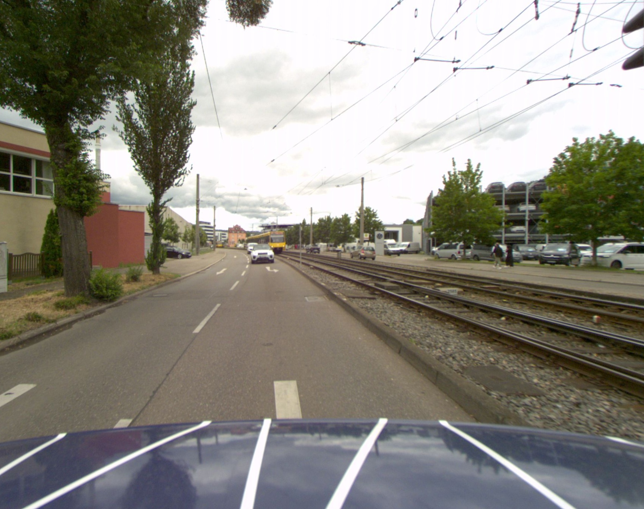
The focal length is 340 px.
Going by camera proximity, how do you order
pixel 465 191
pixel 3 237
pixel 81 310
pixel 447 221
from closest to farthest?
pixel 81 310 < pixel 3 237 < pixel 447 221 < pixel 465 191

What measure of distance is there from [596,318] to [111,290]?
11372 millimetres

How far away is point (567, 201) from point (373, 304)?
1949 centimetres

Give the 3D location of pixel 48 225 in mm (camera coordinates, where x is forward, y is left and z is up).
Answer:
(12605, 11473, 1185)

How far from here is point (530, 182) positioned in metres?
47.7

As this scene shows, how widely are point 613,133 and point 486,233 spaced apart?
12.3m

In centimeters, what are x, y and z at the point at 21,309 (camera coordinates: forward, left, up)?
(691, 698, -129)

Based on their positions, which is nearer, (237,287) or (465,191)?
(237,287)

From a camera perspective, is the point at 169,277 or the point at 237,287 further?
the point at 169,277

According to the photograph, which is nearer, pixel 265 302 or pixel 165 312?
pixel 165 312

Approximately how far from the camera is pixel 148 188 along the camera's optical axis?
14338mm

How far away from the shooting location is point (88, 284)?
812 cm

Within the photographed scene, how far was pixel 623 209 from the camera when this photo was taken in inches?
895

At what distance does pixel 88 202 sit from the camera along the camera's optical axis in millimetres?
7891

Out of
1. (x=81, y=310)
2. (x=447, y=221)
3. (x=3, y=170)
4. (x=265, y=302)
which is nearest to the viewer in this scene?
(x=81, y=310)

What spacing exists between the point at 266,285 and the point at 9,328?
9.22 m

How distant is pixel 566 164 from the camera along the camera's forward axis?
24.3 metres

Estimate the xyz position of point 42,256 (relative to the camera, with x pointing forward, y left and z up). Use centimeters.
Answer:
(1218, 1133, -10)

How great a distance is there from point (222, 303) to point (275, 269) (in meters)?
13.4

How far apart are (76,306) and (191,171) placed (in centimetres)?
899

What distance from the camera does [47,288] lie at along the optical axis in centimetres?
1129

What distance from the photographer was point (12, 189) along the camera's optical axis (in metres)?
13.7

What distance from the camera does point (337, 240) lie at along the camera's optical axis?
69340mm
